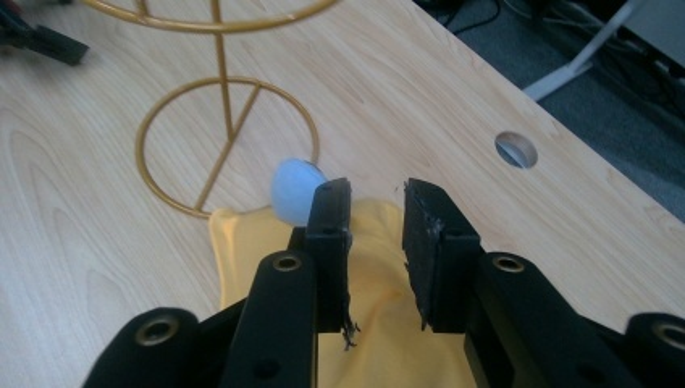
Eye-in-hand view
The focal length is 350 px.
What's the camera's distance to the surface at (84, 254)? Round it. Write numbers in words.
Ten inches
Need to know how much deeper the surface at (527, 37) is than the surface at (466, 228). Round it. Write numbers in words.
Fifty-nine inches
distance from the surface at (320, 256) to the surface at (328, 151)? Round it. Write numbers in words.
Eleven inches
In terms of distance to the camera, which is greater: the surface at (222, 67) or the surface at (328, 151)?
The surface at (328, 151)
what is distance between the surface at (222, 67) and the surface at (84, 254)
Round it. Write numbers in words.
Seven inches
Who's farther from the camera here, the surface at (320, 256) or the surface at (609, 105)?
The surface at (609, 105)
